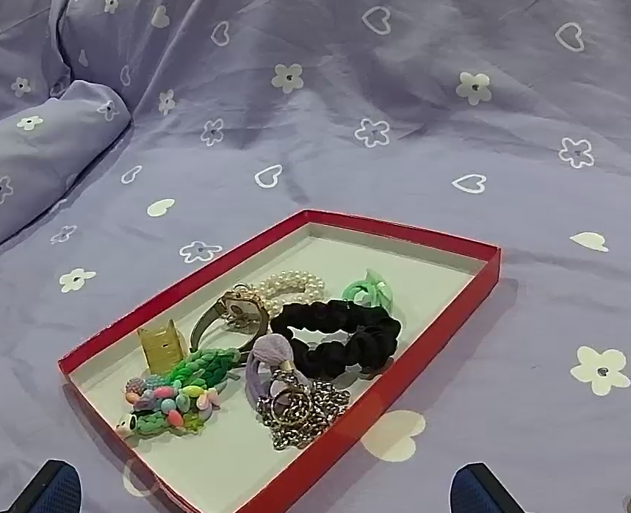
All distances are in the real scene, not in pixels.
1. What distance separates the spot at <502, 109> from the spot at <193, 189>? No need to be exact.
40 centimeters
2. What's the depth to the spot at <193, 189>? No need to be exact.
57 centimeters
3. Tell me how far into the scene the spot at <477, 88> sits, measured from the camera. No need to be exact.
49 centimeters
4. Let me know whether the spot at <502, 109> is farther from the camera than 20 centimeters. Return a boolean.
True
